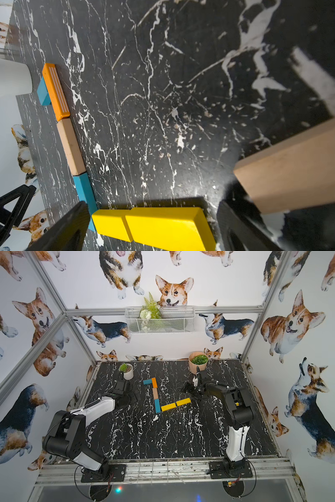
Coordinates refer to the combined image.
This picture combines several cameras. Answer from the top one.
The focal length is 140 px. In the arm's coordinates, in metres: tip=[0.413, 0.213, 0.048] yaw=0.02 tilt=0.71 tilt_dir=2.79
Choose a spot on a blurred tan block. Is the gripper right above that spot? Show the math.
Blurred tan block: pixel (298, 169)
Spot straight below the gripper: (179, 183)
Offset right in the picture ≈ 0.064 m
Offset up in the picture ≈ 0.041 m
Picture right, in the arm's axes = (cos(yaw), sin(yaw)) = (cos(0.02), sin(0.02)) = (1.000, 0.020)
Picture up, in the arm's axes = (-sin(yaw), cos(yaw)) = (-0.020, 1.000)
Move = offset right * picture right + offset up * picture up = 0.064 * (1.000, 0.020) + 0.041 * (-0.020, 1.000) = (0.063, 0.042) m
Goal = tip + move = (0.413, 0.213) + (0.063, 0.042) = (0.476, 0.255) m
Distance to move = sqrt(0.063^2 + 0.042^2) = 0.076 m
Lined up (within 0.02 m)? 0.076 >= 0.02, so no
